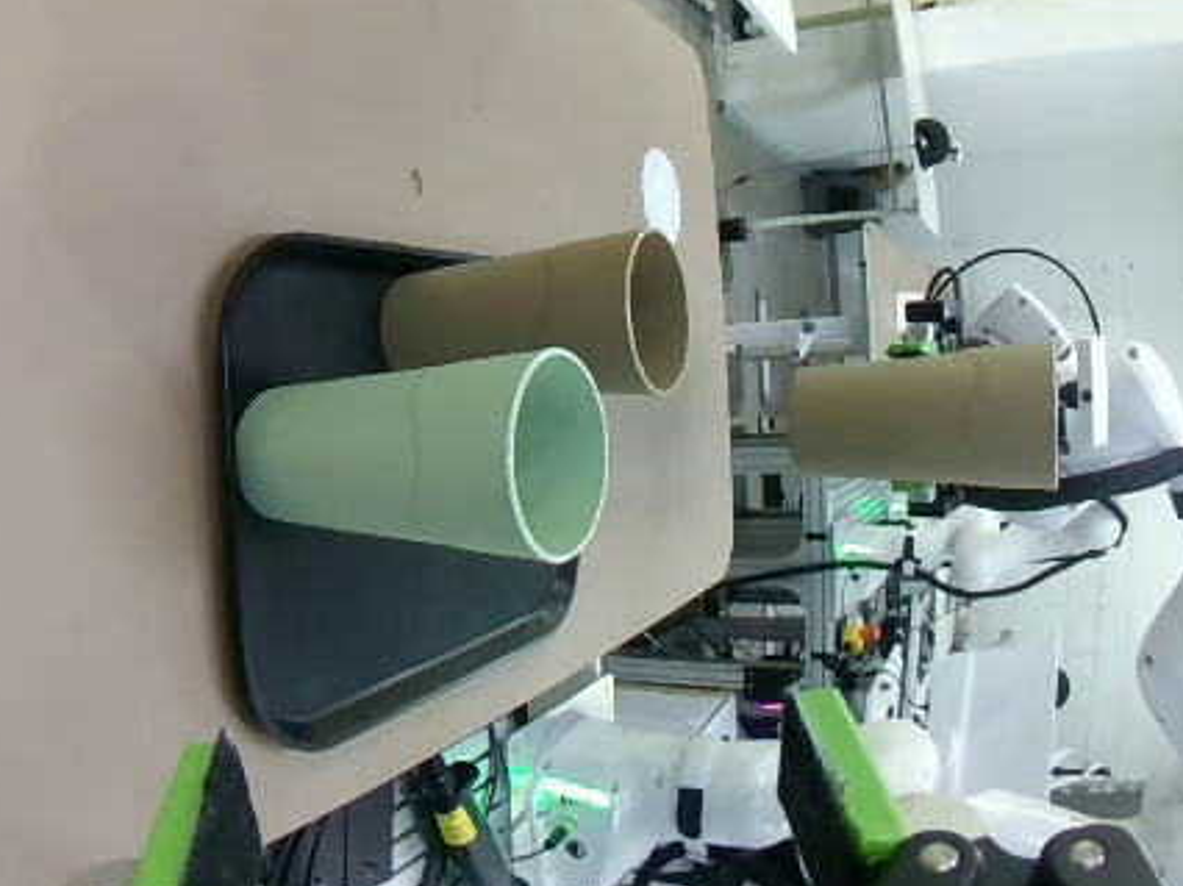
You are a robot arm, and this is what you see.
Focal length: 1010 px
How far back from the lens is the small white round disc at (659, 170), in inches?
Maybe 37.6 in.

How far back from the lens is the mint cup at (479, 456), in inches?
Maybe 14.8 in.

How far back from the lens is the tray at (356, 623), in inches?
Maybe 21.0 in.

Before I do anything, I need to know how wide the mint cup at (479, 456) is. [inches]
That'd be about 2.8 in.

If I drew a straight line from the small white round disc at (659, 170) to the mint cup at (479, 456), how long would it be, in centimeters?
Estimated: 64.1 cm.

